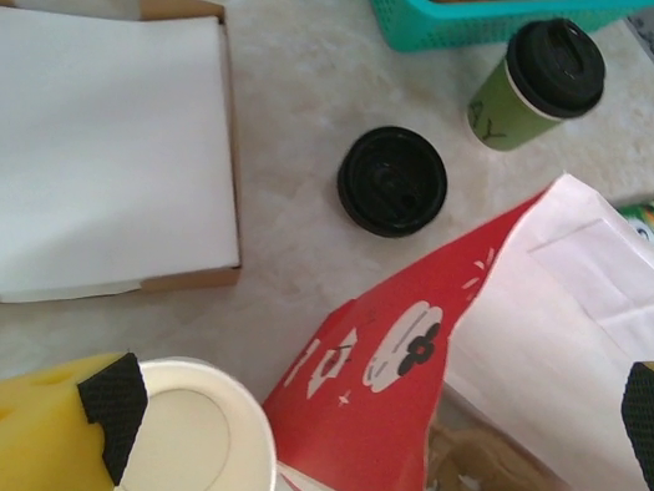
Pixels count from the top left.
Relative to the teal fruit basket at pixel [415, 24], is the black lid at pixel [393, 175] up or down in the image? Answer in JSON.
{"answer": "down"}
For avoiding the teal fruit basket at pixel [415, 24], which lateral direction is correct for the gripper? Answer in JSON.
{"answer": "left"}
